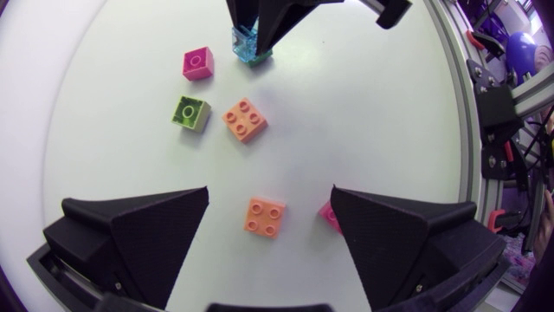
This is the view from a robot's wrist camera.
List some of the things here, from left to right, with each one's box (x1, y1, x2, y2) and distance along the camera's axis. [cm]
green toy brick: [172, 96, 211, 133], 18.8 cm
pink toy brick: [183, 47, 214, 81], 20.1 cm
orange toy brick: [222, 98, 267, 143], 18.1 cm
orange toy brick: [244, 197, 286, 239], 16.3 cm
pink toy brick: [319, 201, 342, 235], 15.5 cm

